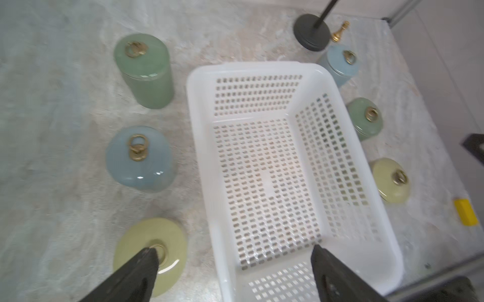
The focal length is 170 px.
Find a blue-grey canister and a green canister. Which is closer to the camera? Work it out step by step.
Blue-grey canister: at (338, 60), depth ~ 35.3 cm
Green canister: at (142, 55), depth ~ 24.7 cm
Depths: 24.7 < 35.3
Closer to the camera: green canister
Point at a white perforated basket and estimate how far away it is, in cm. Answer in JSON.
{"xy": [291, 195], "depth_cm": 33.9}
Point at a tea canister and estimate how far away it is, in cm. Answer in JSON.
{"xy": [140, 166], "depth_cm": 21.1}
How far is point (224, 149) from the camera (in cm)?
33.2
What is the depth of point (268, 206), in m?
0.32
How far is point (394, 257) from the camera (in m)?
0.25
